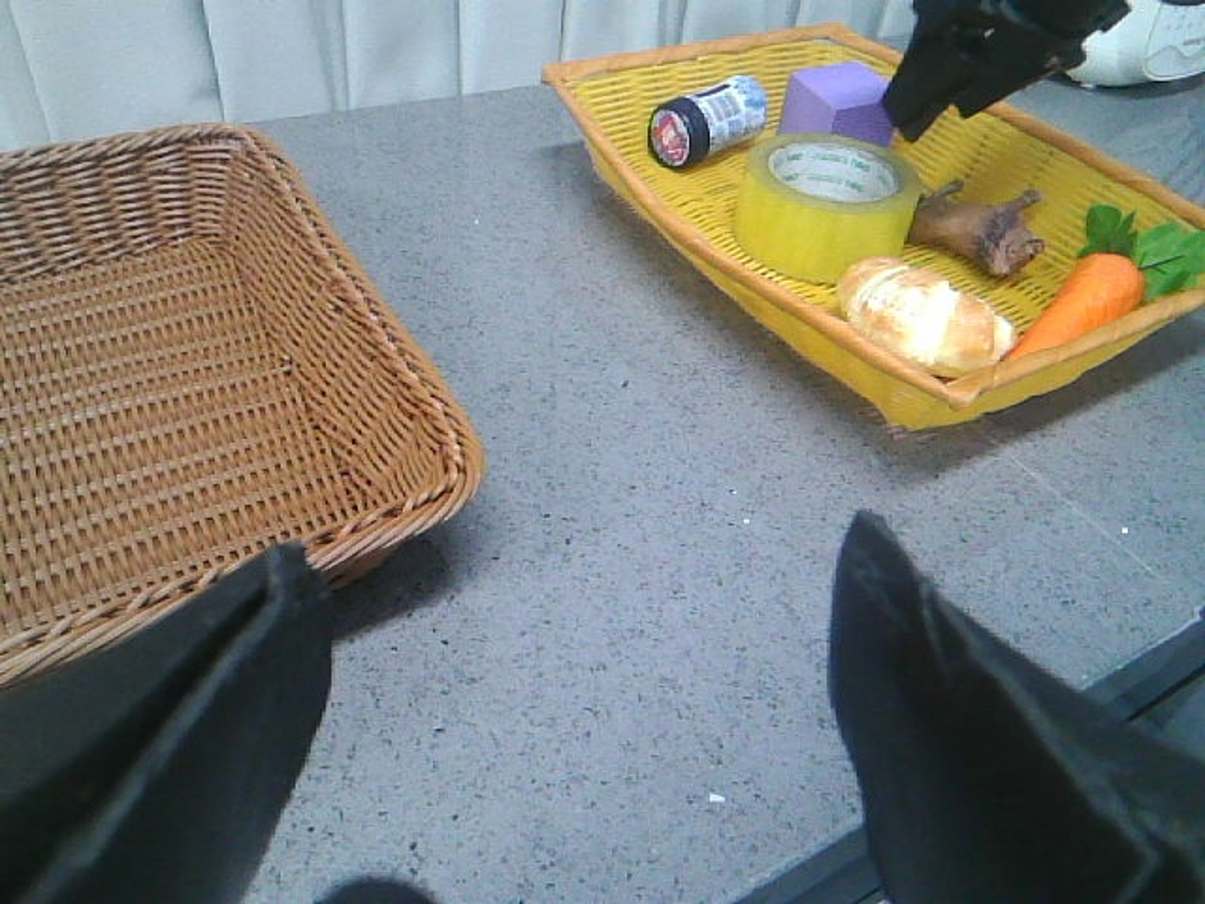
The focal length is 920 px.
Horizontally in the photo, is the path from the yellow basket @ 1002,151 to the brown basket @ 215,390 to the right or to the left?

left

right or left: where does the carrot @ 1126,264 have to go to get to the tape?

left

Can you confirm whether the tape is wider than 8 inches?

no

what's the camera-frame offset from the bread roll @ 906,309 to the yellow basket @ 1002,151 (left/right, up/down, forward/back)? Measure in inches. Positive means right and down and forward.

4.7, -5.0, 6.7

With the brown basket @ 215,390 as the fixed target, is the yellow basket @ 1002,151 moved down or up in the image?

down

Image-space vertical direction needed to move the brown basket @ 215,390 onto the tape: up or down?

up

